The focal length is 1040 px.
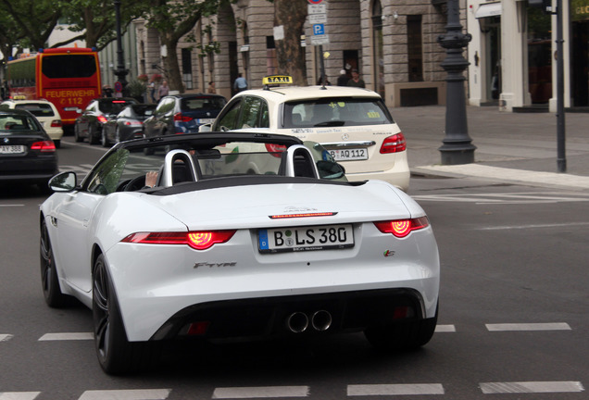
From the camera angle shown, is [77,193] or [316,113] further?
[316,113]

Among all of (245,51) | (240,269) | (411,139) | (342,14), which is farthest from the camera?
(245,51)

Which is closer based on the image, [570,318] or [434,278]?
[434,278]

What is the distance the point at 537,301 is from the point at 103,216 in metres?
3.31

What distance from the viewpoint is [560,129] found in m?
17.1

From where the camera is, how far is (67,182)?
7.07 meters

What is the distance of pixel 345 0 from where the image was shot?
46344mm

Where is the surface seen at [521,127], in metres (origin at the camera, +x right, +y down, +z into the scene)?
(5.95, -1.90, 27.17)

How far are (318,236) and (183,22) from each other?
116 ft

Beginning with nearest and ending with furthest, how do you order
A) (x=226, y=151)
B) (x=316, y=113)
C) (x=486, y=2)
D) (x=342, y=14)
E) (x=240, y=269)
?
(x=240, y=269), (x=226, y=151), (x=316, y=113), (x=486, y=2), (x=342, y=14)

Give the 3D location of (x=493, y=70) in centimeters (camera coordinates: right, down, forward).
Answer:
(705, -459, 3688)

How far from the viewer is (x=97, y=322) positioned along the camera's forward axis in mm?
5680

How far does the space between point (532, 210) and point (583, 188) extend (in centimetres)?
261

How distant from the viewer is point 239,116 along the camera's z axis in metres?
14.0

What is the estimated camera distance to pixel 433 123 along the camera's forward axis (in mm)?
31000

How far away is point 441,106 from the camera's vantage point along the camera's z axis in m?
39.8

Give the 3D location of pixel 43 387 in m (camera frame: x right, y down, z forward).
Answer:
(-1.30, 0.97, 5.36)

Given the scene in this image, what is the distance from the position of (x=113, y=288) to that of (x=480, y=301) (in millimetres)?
3165

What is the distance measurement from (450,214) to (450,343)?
6.77m

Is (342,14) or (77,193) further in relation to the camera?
(342,14)

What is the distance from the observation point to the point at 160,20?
38781 mm

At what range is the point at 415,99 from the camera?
41062 mm

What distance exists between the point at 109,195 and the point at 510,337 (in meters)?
2.53
